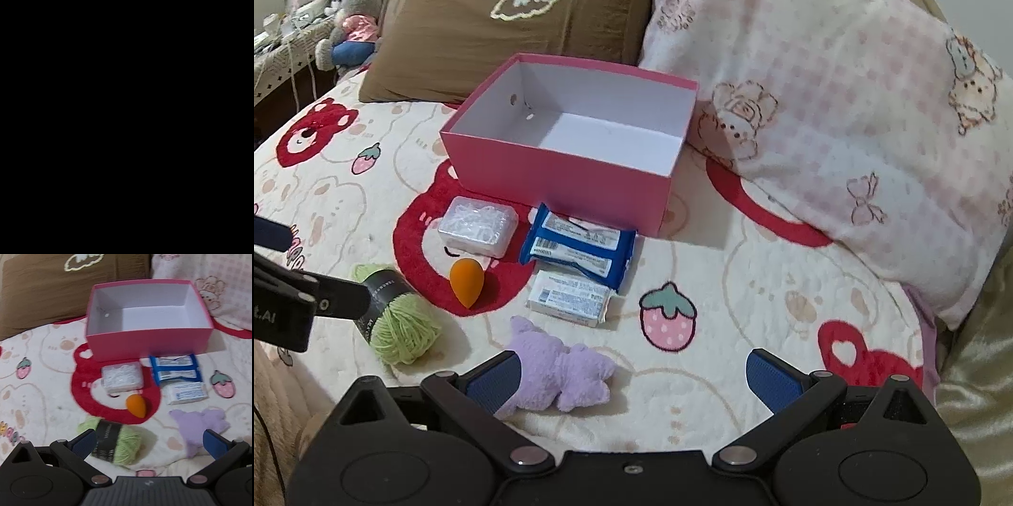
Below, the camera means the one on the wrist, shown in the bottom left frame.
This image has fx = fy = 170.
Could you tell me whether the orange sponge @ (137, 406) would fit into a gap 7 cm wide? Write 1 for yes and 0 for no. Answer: 1
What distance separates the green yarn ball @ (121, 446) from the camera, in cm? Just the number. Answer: 27.4
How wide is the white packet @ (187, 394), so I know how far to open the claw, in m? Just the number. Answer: 0.049
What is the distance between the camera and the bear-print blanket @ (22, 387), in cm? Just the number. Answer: 38.2
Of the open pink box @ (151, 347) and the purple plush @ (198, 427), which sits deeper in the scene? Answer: open pink box
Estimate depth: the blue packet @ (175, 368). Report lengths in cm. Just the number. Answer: 39.1
